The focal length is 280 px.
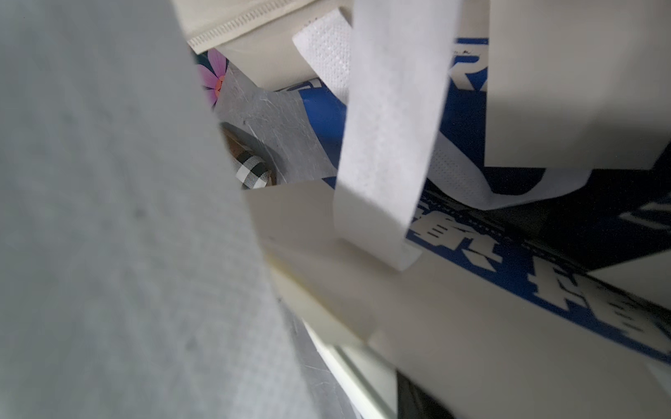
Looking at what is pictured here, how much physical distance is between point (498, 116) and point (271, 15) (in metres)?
0.109

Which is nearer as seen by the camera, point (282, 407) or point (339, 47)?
point (282, 407)

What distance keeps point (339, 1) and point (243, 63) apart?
0.058 meters

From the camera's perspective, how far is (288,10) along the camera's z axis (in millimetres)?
105

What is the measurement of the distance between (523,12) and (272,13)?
0.285 ft

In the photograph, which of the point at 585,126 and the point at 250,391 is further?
the point at 585,126

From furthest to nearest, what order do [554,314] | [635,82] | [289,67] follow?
[289,67], [554,314], [635,82]

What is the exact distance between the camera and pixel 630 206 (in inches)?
4.60

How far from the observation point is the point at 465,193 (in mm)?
183

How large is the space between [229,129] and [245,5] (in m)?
0.386

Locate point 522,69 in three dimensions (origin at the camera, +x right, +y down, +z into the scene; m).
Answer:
(0.072, -0.050, 0.106)

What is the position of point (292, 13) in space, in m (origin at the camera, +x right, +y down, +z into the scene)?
(-0.017, -0.071, 0.107)

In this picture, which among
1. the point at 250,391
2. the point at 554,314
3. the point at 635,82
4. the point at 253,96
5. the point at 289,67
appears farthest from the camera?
the point at 253,96

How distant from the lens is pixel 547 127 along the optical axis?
122 mm

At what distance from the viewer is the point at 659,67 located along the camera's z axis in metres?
0.081

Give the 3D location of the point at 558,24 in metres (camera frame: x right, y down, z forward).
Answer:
(0.070, -0.054, 0.086)

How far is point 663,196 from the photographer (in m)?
0.103

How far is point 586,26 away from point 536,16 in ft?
0.046

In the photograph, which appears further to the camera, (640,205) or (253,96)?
(253,96)

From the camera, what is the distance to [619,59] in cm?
8.5

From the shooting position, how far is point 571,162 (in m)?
0.131

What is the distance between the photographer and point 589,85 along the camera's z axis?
9.7cm
